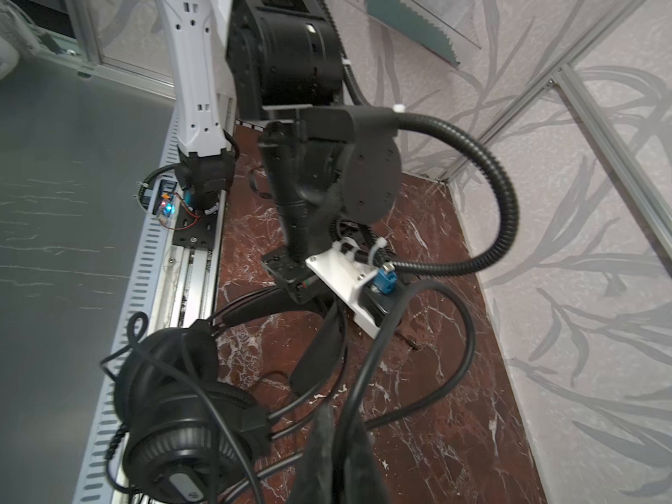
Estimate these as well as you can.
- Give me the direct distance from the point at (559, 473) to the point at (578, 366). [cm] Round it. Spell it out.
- twenty-three centimetres
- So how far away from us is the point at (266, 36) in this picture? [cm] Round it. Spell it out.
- nineteen centimetres
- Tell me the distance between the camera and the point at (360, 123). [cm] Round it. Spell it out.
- sixteen centimetres
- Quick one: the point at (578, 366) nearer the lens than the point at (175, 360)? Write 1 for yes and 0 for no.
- 0
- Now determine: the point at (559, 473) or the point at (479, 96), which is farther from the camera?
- the point at (479, 96)
